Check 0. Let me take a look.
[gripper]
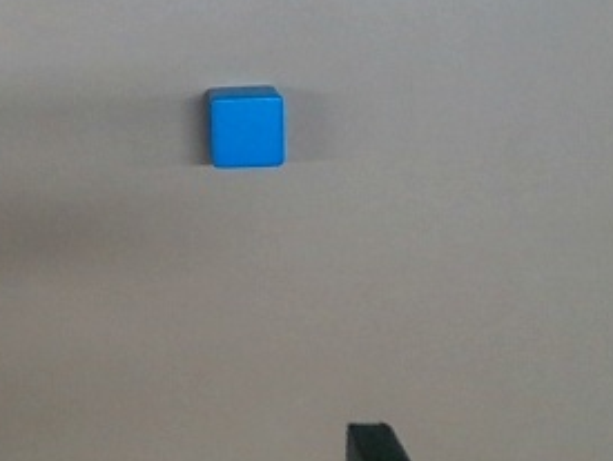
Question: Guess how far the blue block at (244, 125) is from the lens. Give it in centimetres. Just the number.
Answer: 58.8

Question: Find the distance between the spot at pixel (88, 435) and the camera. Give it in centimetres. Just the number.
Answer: 69.8

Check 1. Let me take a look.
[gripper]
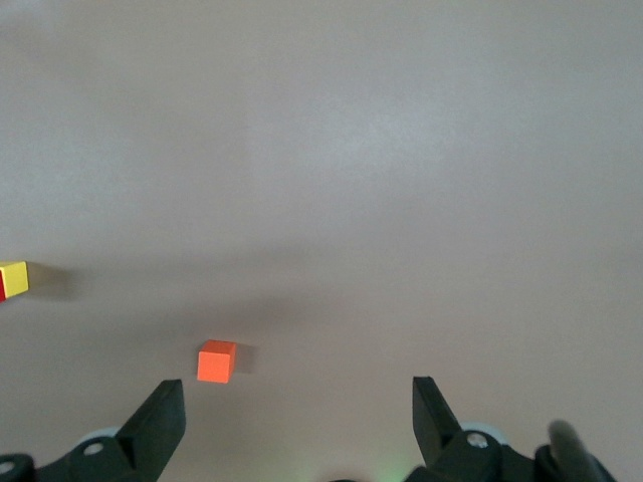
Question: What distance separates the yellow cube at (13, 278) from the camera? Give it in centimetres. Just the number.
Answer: 61.5

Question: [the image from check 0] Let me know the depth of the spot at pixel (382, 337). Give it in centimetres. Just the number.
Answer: 70.8

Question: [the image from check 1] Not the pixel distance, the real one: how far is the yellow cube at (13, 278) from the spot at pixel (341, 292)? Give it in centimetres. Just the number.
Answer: 52.6

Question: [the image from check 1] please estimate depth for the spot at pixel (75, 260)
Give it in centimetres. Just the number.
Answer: 64.2

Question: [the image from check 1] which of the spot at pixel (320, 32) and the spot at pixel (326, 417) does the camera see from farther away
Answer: spot at pixel (326, 417)

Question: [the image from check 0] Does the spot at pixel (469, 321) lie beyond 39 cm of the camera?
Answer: yes

